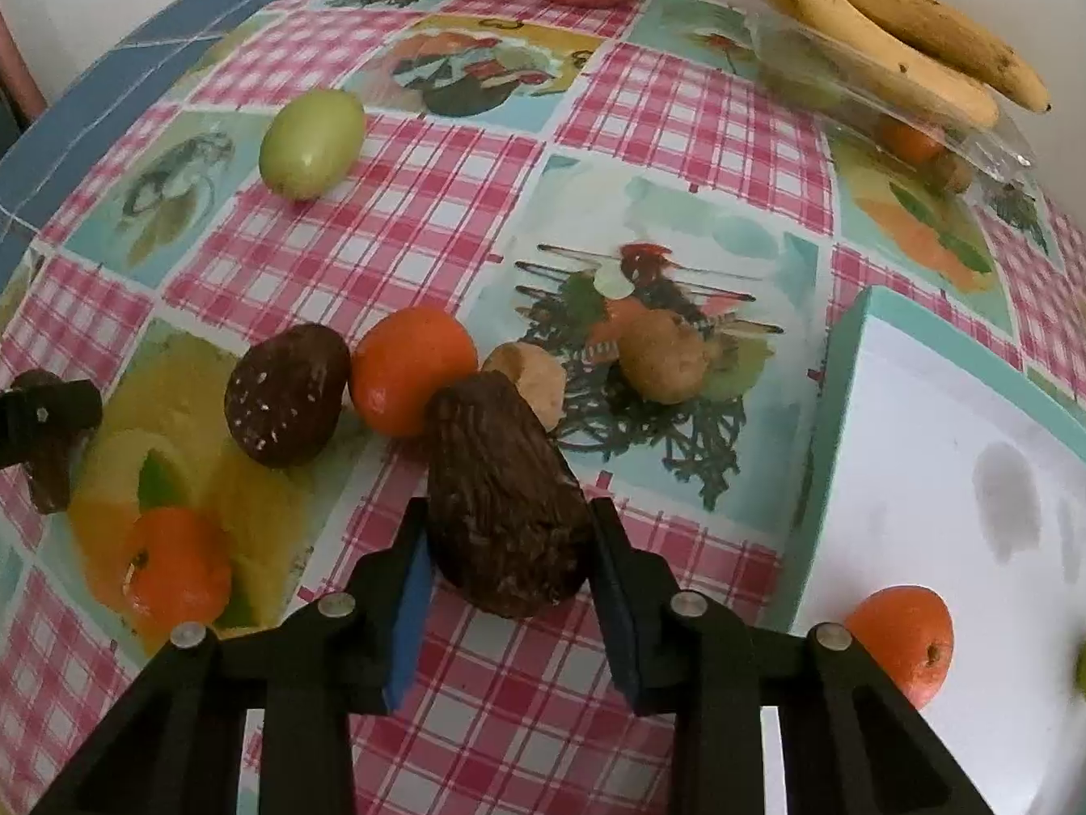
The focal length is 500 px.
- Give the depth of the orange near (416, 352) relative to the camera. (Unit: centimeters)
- Approximately 11.7 cm.
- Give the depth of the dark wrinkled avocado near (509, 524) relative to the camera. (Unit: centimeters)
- Approximately 9.5 cm.
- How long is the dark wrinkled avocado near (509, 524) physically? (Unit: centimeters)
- Approximately 5.1 cm.
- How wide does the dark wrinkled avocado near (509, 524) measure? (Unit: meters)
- Approximately 0.033 m.
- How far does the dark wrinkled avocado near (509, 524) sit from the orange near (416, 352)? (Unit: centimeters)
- Approximately 4.7 cm.
